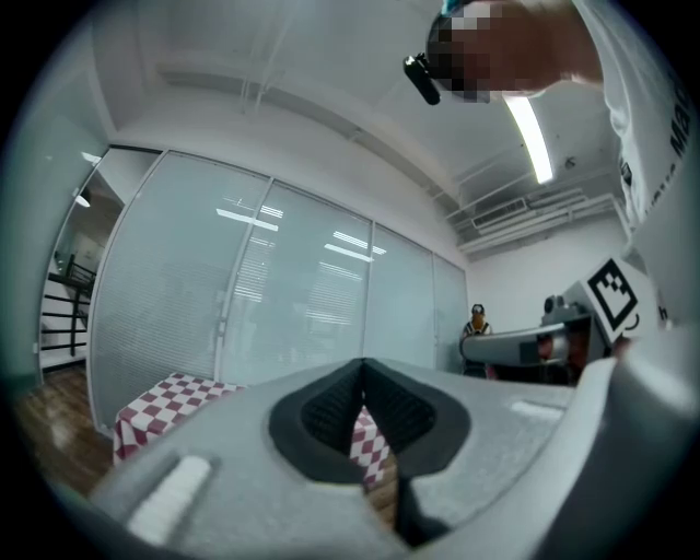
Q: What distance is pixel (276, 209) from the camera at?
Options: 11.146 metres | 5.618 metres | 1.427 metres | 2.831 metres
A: 1.427 metres
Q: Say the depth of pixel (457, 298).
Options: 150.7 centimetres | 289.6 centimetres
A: 289.6 centimetres
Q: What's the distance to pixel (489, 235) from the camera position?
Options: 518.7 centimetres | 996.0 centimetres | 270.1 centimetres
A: 270.1 centimetres
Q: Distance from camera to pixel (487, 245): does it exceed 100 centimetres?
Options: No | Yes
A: Yes
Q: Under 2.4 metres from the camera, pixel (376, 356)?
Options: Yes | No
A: Yes
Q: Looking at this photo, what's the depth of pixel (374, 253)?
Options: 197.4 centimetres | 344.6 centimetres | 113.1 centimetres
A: 197.4 centimetres
